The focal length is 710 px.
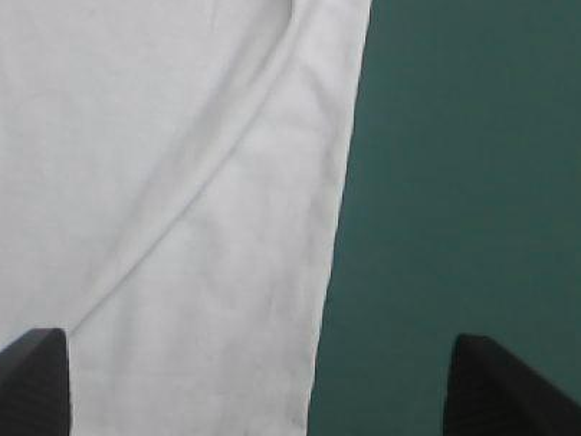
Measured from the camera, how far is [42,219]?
1.085ft

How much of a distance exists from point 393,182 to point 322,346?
87 millimetres

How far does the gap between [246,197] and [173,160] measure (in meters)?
0.040

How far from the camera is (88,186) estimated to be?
33.5 centimetres

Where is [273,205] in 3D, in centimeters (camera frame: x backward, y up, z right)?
(-33.7, 0.6, -0.8)

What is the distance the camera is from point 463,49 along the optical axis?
1.212ft

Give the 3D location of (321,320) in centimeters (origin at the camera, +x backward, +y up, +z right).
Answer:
(-33.8, -4.8, 1.4)

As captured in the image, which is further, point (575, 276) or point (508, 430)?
point (575, 276)

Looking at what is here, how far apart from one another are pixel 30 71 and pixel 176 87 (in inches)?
2.82

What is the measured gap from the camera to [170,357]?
33.2 cm

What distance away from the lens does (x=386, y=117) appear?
359 millimetres

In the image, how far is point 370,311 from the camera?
0.341m

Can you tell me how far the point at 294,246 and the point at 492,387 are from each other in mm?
232

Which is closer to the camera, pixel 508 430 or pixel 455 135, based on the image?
pixel 508 430

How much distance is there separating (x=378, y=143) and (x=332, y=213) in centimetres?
4.5

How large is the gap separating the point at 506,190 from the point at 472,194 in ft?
0.057

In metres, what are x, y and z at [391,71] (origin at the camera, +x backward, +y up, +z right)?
(-0.364, 0.075, 0.052)

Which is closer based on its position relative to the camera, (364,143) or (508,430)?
(508,430)

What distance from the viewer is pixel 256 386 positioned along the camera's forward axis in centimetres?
33.2

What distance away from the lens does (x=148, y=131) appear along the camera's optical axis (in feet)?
1.122

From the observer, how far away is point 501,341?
345 mm
